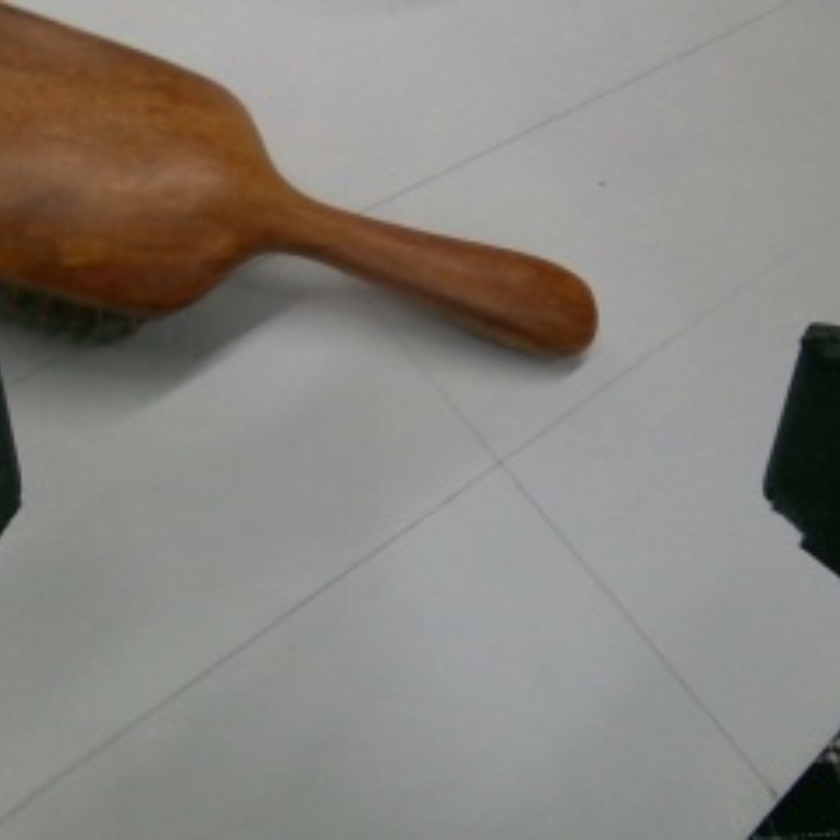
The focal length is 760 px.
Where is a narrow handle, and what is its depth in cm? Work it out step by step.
Pixel: (498, 288)
Endpoints: (281, 221), (597, 326)
Apparent size = √((597 - 281)² + (326 - 221)²) = 333 px
True size ≈ 9.8 cm
Distance = focal length · true size / apparent size = 760 · 9.8 / 333 = 22.4 cm
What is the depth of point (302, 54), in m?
0.277
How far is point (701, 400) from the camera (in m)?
0.237
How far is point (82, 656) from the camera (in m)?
0.177
